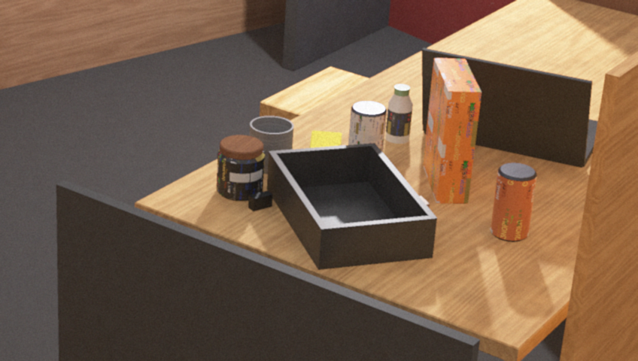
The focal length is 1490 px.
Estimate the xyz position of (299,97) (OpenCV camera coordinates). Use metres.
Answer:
(-0.060, -0.262, 4.682)

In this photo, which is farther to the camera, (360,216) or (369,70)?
(369,70)

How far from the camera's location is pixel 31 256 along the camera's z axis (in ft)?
13.679

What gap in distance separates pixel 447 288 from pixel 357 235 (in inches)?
6.59

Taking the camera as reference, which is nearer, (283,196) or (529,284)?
(529,284)

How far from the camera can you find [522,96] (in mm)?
2768

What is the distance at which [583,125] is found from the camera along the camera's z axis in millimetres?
2758

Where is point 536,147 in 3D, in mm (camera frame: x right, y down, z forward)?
(416, -62, 2837)

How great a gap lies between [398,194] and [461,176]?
0.137m

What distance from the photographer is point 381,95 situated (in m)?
3.092

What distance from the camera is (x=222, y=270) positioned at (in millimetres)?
2256

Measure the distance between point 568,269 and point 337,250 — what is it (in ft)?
1.277

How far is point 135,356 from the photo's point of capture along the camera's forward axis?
2433mm

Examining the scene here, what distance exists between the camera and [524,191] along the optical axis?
2.492 metres

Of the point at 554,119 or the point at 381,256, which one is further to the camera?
the point at 554,119

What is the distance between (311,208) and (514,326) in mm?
390

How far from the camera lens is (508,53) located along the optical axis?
3366mm

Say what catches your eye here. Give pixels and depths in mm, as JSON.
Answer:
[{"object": "bottle", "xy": [399, 115], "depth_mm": 2849}, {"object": "laptop", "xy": [526, 110], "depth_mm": 2786}]
